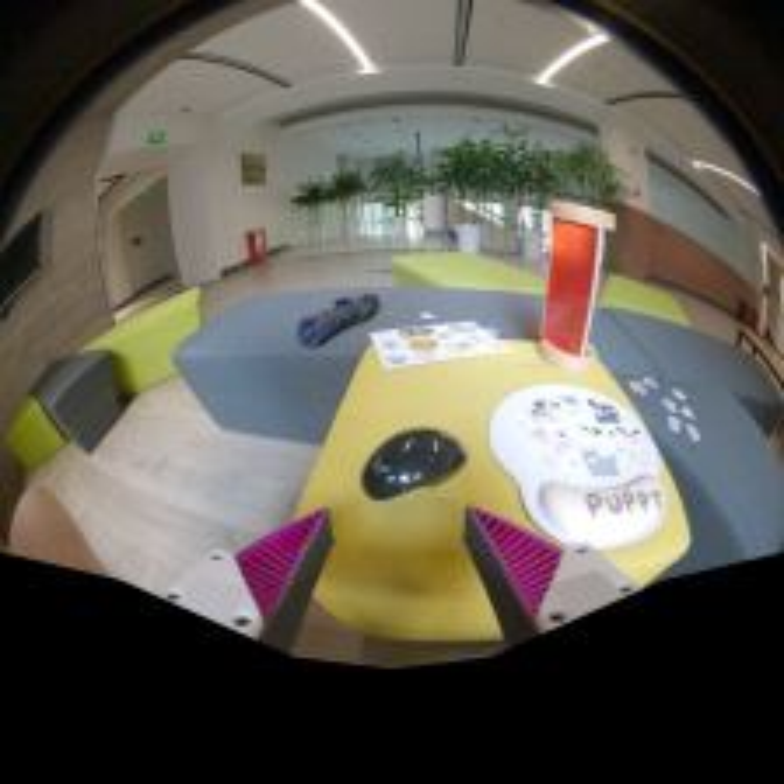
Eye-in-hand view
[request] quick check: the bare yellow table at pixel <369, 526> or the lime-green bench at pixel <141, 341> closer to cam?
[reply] bare yellow table
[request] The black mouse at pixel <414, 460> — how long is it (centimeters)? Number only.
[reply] 9.2
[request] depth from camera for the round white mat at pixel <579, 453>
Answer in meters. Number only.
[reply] 0.275
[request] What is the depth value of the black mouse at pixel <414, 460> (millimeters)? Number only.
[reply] 259
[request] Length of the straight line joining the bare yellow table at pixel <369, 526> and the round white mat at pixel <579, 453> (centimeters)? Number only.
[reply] 22.5
